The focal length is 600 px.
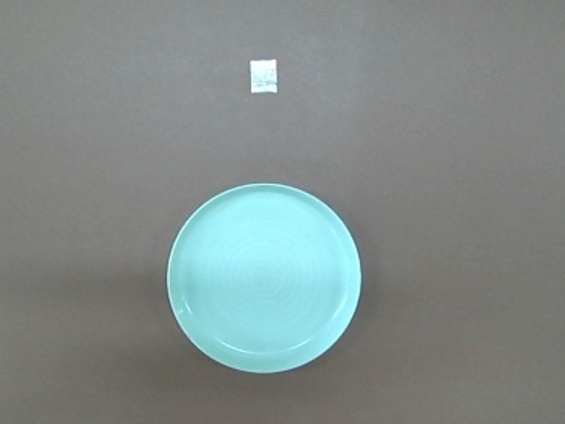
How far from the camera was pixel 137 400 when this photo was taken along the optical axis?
0.582 m

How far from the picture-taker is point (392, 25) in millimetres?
566

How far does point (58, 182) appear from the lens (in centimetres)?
55.6

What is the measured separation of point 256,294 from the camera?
1.900 feet

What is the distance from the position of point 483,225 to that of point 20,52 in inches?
18.39

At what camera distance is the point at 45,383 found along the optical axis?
573mm

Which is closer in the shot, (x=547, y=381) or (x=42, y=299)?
(x=42, y=299)

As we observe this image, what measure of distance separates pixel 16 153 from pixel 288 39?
277 mm

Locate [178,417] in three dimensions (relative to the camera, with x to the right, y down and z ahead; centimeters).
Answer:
(-10.6, 21.0, 58.6)

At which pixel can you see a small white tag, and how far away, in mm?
[265,75], 561 mm

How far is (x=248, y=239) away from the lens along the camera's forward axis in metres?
0.573

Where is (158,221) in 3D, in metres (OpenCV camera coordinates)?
(-0.120, 0.009, 0.567)

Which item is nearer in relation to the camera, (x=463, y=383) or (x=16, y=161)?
(x=16, y=161)

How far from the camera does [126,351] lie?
0.576 meters

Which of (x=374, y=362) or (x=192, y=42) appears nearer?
(x=192, y=42)

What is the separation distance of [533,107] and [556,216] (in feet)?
0.352

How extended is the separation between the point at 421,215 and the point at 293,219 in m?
0.125

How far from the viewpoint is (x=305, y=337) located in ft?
1.922
